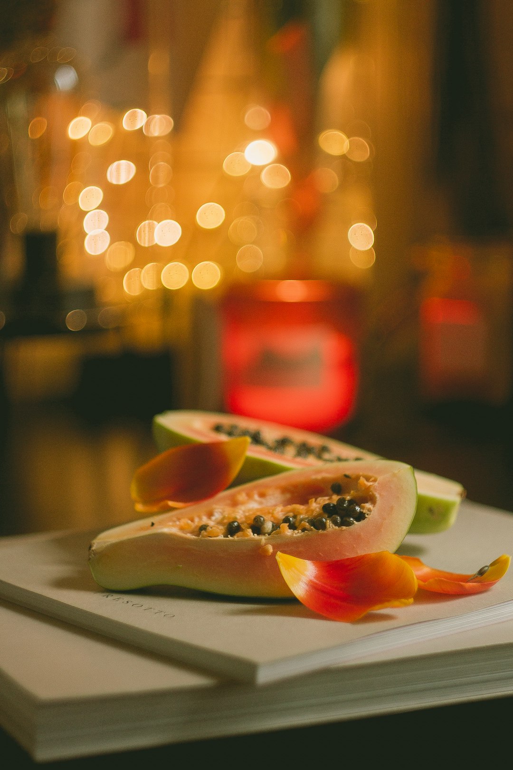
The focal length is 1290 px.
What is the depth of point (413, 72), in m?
1.25
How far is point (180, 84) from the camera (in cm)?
113.6
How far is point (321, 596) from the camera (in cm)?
52.6
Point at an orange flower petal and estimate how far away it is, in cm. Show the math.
Pixel: (350, 583)
Endpoints: (285, 581), (416, 586)
Apparent size = sqrt((416 - 285)^2 + (586 - 581)^2) = 131 px
Real size: about 5.4 cm
Distance from the camera = focal length * real size / apparent size = 1290 * 5.4 / 131 = 53.2 cm
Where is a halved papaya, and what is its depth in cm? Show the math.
Pixel: (262, 531)
Endpoints: (91, 571), (414, 494)
Apparent size = sqrt((414 - 91)^2 + (571 - 494)^2) = 332 px
Real size: about 14.4 cm
Distance from the camera = focal length * real size / apparent size = 1290 * 14.4 / 332 = 56.0 cm
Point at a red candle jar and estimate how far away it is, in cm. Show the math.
Pixel: (290, 351)
Endpoints: (277, 280), (308, 428)
Apparent size = sqrt((308 - 277)^2 + (428 - 280)^2) = 151 px
Real size: about 11.4 cm
Distance from the camera = focal length * real size / apparent size = 1290 * 11.4 / 151 = 97.4 cm
